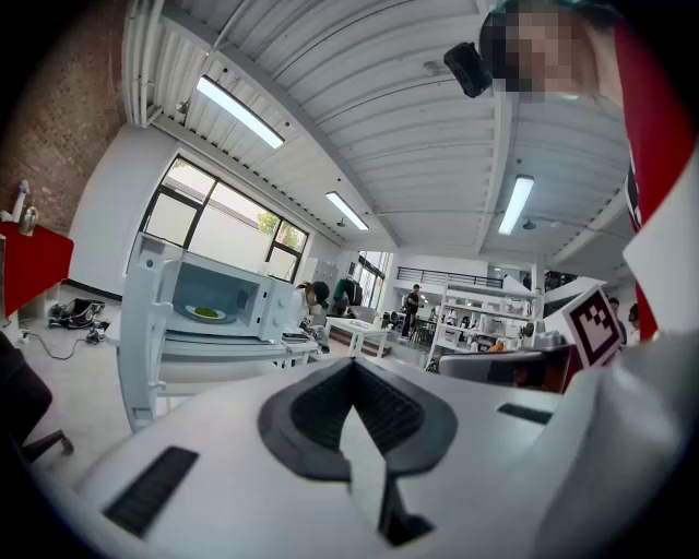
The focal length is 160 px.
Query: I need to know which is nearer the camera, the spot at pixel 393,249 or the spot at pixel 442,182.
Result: spot at pixel 442,182
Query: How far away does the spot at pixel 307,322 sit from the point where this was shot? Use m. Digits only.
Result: 1.54
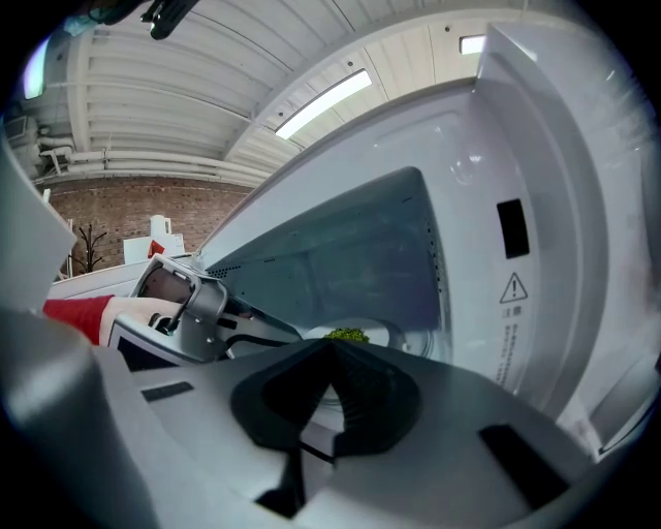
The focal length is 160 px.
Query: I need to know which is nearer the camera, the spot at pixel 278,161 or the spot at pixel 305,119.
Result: spot at pixel 305,119
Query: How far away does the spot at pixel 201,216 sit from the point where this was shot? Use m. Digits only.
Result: 1.78
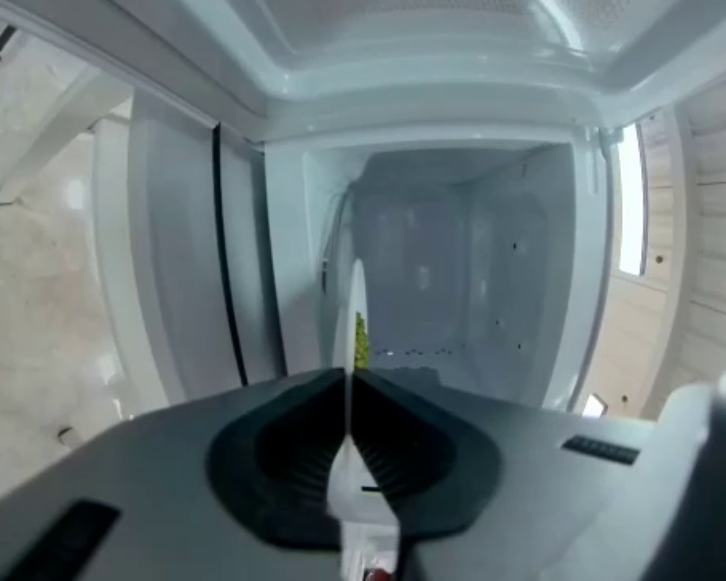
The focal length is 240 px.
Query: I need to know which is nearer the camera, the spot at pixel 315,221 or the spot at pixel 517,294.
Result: spot at pixel 315,221
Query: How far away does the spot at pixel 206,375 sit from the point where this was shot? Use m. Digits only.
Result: 0.13
